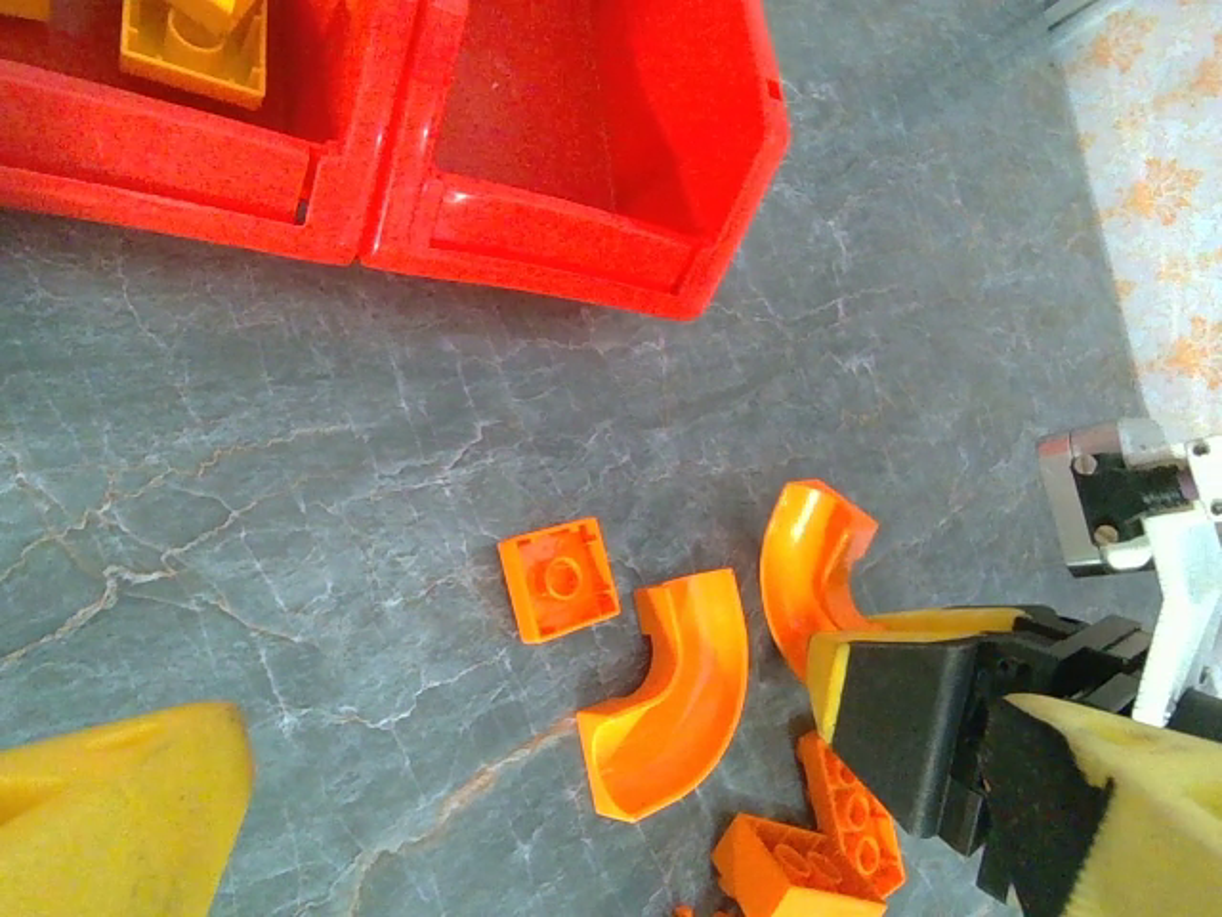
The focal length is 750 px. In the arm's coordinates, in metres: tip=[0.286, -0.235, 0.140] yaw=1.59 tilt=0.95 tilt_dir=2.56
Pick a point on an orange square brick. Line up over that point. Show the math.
Orange square brick: pixel (558, 572)
Spot straight below the gripper: (311, 710)
Offset right in the image ≈ 0.068 m
Offset up in the image ≈ 0.039 m
Image right, in the arm's axes = (cos(yaw), sin(yaw)) = (cos(1.59), sin(1.59)) = (-0.019, 1.000)
Image up, in the arm's axes = (-sin(yaw), cos(yaw)) = (-1.000, -0.019)
Move = offset right × image right + offset up × image up = 0.068 × (-0.019, 1.000) + 0.039 × (-1.000, -0.019) = (-0.040, 0.067) m
New position = tip + move = (0.286, -0.235) + (-0.040, 0.067) = (0.246, -0.168) m
Distance to move = √((-0.040)² + 0.067²) = 0.078 m
Already lined up (within 0.02 m)? 0.078 ≥ 0.02, so no
